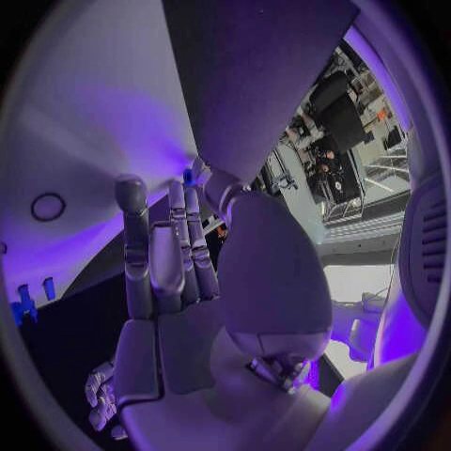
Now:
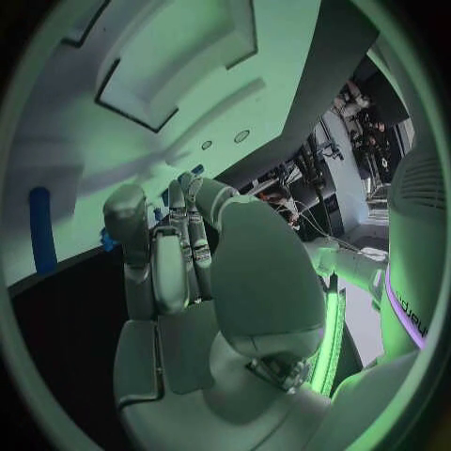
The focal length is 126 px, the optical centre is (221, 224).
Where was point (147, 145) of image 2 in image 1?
out of view
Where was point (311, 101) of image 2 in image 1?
[256, 93]
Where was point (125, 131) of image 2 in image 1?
out of view
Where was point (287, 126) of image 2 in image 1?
[212, 153]
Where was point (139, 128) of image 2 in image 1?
out of view
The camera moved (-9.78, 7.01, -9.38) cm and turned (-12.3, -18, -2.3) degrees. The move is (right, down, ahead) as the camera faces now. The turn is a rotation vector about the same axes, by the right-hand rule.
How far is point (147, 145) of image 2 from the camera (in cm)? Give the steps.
In image 1: out of view, so can't triangulate
Depth by eye ≈ 8.0 cm
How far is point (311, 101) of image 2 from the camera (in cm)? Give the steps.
In image 1: (256, 93)
Lens distortion: too large to triangulate
Depth by eye ≈ 13.8 cm
